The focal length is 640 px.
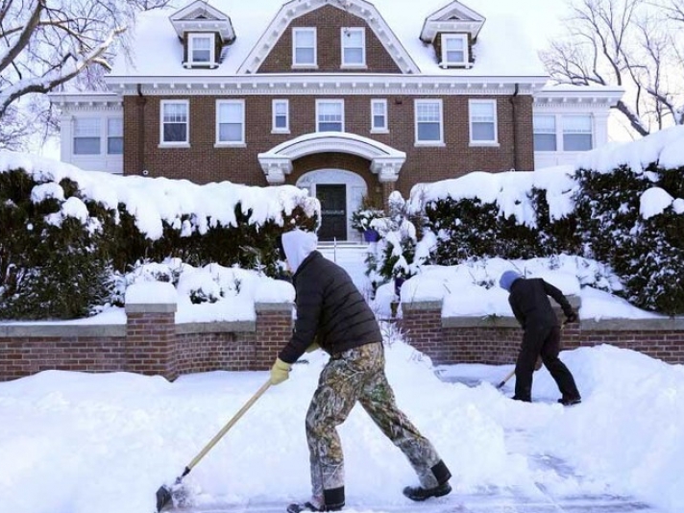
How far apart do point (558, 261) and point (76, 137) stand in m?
19.8

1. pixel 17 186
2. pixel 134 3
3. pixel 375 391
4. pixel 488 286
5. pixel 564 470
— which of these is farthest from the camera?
pixel 134 3

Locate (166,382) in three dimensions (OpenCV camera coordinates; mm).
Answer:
(-2220, 1599, 8122)

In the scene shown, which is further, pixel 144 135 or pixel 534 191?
pixel 144 135

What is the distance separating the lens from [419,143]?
76.9 feet

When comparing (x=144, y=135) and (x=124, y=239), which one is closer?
(x=124, y=239)

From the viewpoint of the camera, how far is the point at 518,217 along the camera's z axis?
11.1m

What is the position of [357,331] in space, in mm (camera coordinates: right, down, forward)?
(106, 505, 4310)

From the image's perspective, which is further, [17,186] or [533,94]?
[533,94]

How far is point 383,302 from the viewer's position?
11.8 metres

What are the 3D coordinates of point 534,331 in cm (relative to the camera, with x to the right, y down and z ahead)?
(216, 85, 726)

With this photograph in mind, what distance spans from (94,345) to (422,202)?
22.1 ft

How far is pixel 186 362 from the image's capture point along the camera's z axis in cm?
889

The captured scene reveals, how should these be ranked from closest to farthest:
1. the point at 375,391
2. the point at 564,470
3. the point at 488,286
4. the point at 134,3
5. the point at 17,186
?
1. the point at 375,391
2. the point at 564,470
3. the point at 17,186
4. the point at 488,286
5. the point at 134,3

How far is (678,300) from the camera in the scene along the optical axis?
8.89m

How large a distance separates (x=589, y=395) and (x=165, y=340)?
5.20 meters

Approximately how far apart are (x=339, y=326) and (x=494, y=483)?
6.22 feet

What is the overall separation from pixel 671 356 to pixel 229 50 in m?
20.4

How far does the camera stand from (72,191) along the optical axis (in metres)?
8.82

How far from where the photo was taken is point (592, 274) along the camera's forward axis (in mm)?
9992

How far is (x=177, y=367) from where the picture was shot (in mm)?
8755

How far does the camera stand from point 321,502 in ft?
14.1

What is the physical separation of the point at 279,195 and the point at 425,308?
3301 mm
